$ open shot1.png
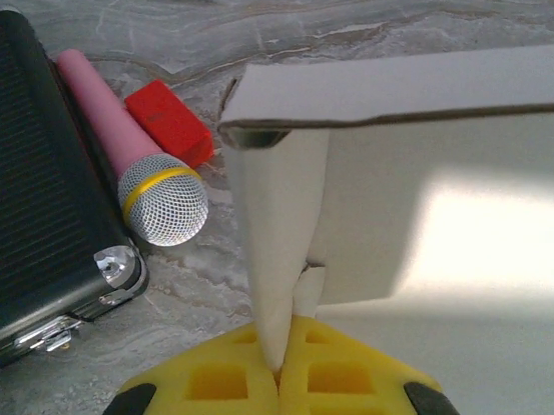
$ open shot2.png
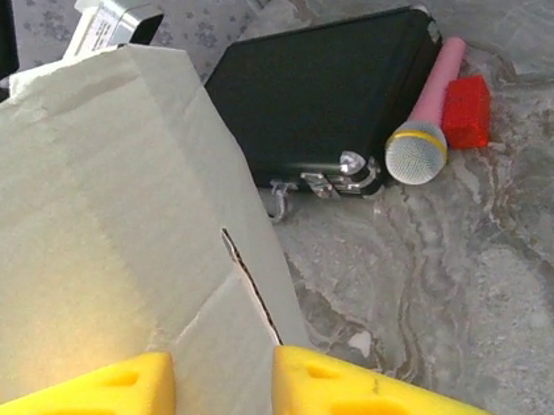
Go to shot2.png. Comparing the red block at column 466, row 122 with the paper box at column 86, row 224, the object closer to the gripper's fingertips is the paper box.
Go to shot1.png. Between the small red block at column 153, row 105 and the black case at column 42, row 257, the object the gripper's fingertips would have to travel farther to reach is the small red block.
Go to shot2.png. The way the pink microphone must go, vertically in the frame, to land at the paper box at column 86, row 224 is down.
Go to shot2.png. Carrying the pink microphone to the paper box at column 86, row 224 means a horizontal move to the left in the frame.
